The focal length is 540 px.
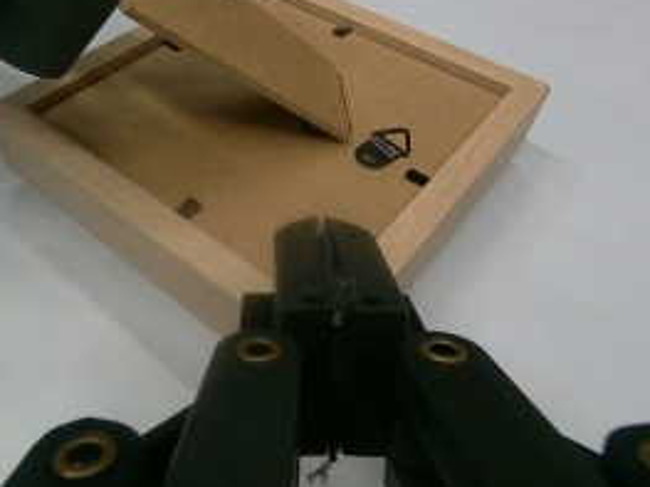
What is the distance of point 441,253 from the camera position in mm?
165

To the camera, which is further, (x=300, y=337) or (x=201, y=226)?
(x=201, y=226)

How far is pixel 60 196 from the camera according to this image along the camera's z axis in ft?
0.474

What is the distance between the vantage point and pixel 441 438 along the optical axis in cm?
6.1

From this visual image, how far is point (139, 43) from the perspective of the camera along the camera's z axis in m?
0.168

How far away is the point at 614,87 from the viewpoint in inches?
9.02

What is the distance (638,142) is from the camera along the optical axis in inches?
8.20

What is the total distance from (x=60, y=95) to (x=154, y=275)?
0.064 meters

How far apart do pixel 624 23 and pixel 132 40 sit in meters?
0.225

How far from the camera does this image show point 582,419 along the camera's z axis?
13.7 centimetres

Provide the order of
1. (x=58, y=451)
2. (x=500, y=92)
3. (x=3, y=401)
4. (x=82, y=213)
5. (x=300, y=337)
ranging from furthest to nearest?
(x=500, y=92) → (x=82, y=213) → (x=3, y=401) → (x=300, y=337) → (x=58, y=451)

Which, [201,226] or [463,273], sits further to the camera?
[463,273]

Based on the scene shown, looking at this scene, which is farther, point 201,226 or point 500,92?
point 500,92

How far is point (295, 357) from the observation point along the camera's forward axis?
0.223 feet

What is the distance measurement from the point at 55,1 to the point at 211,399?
3.22 inches

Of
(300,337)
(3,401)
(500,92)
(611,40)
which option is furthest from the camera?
(611,40)

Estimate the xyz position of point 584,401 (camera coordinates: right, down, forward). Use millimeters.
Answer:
(64, 39, 140)

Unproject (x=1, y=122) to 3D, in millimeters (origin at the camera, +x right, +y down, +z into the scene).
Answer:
(-90, -34, 140)

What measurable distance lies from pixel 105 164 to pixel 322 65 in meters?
0.071

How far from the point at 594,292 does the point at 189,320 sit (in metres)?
0.115

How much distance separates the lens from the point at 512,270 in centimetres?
16.4

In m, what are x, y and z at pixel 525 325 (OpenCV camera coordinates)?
(0.054, 0.022, 0.153)

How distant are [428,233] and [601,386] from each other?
6.4 cm
